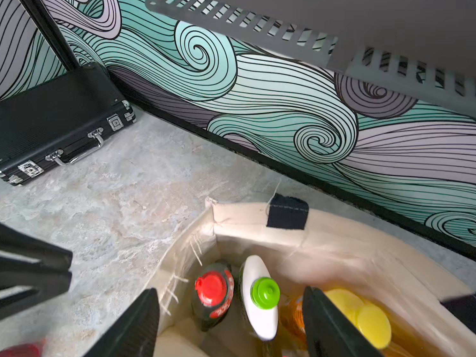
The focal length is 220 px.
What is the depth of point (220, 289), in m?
0.230
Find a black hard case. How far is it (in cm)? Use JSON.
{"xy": [51, 121], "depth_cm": 49.5}
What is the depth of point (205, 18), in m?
0.199
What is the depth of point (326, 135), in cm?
43.5
